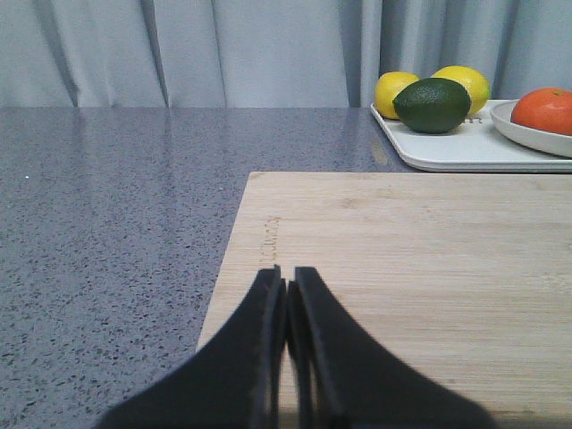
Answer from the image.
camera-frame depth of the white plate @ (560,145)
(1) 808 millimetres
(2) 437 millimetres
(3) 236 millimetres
2
